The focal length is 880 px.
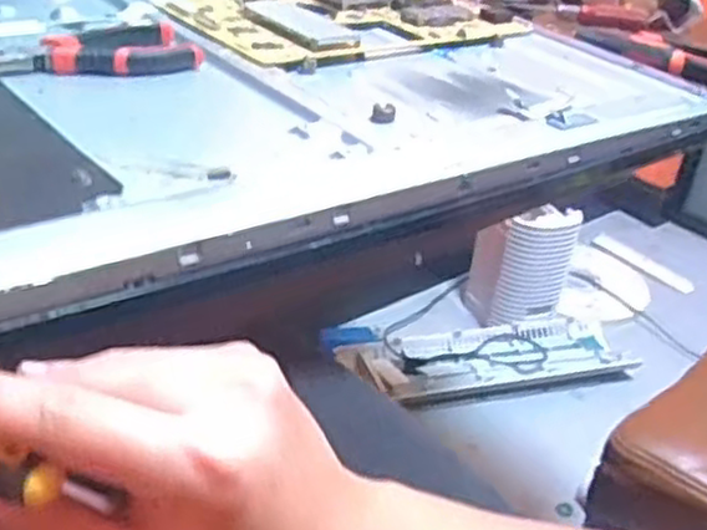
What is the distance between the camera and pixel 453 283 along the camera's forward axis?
5.749ft

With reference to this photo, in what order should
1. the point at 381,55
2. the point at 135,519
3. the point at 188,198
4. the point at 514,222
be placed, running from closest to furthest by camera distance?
the point at 135,519
the point at 188,198
the point at 381,55
the point at 514,222

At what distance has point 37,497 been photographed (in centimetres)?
24.5

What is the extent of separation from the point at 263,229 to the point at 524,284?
1234 mm

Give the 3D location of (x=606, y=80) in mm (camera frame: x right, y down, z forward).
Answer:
(185, -135, 651)

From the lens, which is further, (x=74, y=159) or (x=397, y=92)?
(x=397, y=92)

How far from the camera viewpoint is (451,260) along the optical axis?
5.694 feet

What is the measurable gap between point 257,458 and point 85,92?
13.31 inches

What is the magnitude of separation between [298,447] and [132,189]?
199mm

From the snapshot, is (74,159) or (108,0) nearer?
(74,159)

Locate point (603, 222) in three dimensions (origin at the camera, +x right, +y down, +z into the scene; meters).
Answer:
(0.544, -0.094, 1.941)

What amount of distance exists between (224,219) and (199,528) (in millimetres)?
181

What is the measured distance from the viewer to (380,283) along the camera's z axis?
173.6 centimetres

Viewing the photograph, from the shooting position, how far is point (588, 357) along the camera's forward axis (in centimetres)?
151.5

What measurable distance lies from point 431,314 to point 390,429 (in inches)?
14.24

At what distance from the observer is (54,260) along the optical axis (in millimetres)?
351

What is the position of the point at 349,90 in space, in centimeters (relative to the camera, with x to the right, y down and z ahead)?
(-0.3, -11.3, 57.0)

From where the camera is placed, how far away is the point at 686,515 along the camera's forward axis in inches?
29.71

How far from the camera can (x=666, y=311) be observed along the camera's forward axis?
1.757 metres

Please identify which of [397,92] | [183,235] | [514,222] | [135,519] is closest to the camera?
[135,519]

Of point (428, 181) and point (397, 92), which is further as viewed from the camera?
point (397, 92)

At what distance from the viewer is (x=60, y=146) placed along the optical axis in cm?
45.0

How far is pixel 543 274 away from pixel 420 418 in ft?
1.213
